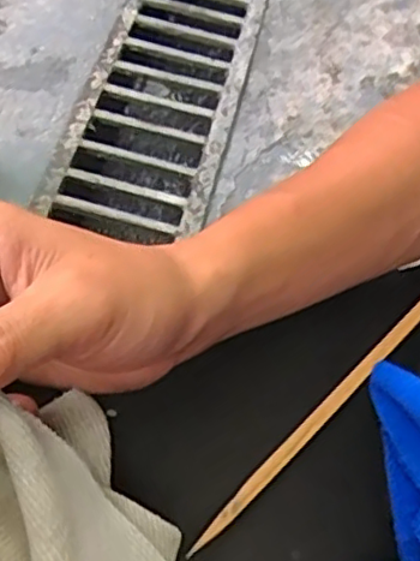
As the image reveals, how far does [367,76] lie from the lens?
1.013 metres

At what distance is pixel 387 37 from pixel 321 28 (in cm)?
9.3

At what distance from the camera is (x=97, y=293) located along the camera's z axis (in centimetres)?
24.5

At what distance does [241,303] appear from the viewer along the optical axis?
12.41 inches

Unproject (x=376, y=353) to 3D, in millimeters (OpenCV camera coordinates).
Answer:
(84, 37, 386)

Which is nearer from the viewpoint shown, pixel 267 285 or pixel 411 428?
pixel 267 285

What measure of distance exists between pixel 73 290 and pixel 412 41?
94.0 centimetres

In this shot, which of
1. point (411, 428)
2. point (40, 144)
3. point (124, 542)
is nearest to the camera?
point (124, 542)

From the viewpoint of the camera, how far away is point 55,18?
40.03 inches

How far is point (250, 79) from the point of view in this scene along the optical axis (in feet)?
3.269

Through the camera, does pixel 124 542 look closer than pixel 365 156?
Yes

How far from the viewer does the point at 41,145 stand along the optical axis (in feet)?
2.911

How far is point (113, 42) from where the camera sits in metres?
0.992

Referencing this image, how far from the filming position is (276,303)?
1.110 feet

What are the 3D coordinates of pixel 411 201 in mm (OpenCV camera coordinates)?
(100, -40, 378)

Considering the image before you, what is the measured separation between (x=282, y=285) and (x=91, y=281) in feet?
0.370

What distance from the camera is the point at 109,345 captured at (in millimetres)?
249

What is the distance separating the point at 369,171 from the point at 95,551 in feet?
0.739

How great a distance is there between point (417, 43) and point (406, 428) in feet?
2.676

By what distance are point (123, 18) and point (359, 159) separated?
0.736 meters

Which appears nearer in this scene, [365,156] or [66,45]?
[365,156]

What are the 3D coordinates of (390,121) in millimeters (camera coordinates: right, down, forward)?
(98, -87, 409)

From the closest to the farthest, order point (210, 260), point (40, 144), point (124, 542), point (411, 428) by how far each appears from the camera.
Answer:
1. point (124, 542)
2. point (210, 260)
3. point (411, 428)
4. point (40, 144)
